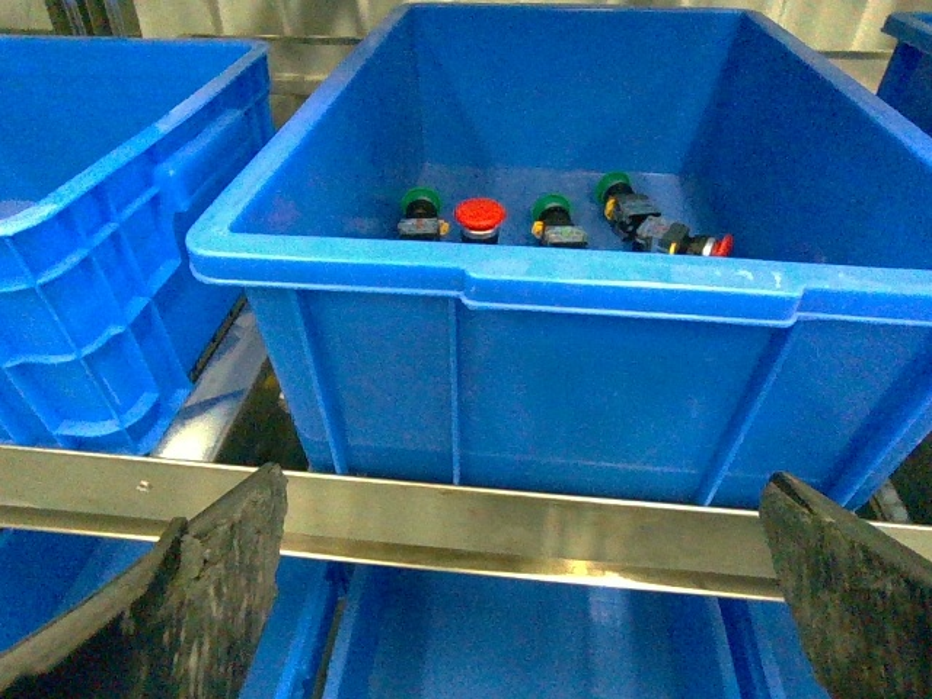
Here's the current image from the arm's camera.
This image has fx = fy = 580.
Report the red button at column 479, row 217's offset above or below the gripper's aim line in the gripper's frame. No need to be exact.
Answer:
In the tool frame, the vertical correction needed to align with the red button at column 479, row 217 is 8 cm down.
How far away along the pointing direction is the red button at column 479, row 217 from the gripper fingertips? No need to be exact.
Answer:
The approach-axis offset between the TCP and the red button at column 479, row 217 is 43 cm.
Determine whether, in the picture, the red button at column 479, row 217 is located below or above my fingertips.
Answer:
The red button at column 479, row 217 appears above the fingertips in the picture.
